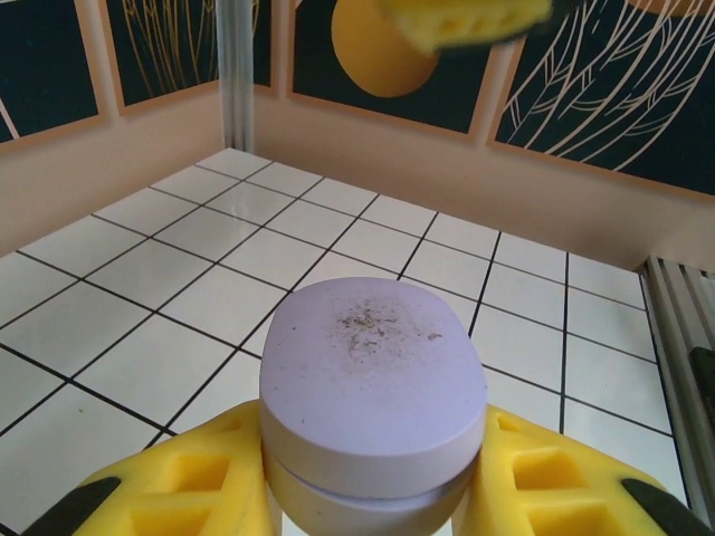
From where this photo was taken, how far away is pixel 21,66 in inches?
18.0 in.

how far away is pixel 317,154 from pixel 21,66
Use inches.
17.4 in.

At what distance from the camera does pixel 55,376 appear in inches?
14.6 in.

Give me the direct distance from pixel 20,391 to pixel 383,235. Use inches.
17.2 in.

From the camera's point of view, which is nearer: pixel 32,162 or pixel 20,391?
Pixel 20,391.

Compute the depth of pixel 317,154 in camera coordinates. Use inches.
31.5 in.

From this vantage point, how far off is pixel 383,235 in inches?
24.5 in.

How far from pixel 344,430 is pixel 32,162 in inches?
23.0 in.

